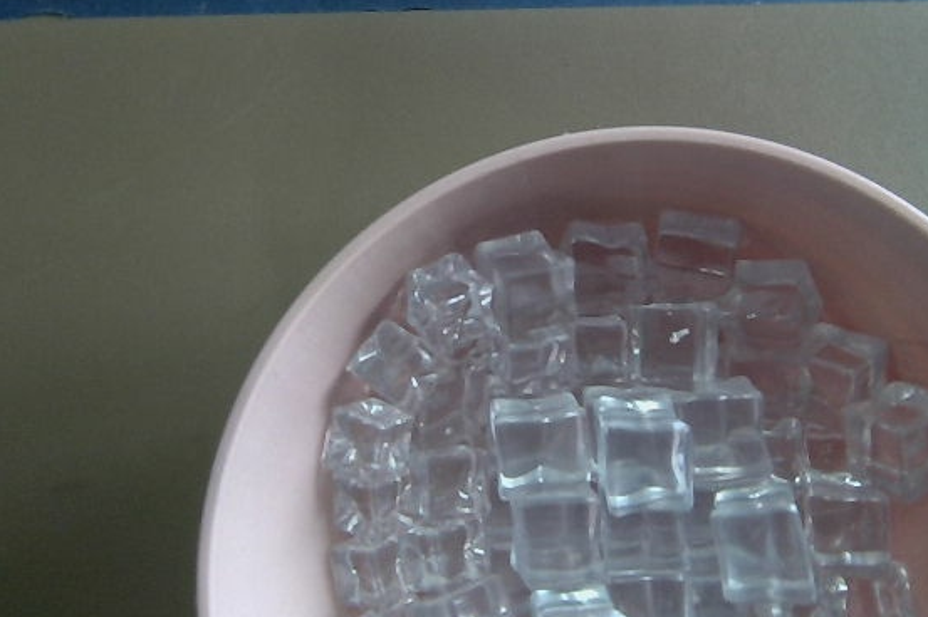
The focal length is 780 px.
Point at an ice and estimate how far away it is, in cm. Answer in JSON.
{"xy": [905, 438], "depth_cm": 21.0}
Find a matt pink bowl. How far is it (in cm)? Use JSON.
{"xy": [895, 275], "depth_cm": 19.4}
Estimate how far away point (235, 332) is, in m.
0.274
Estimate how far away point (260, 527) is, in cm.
19.2
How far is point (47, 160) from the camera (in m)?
0.277
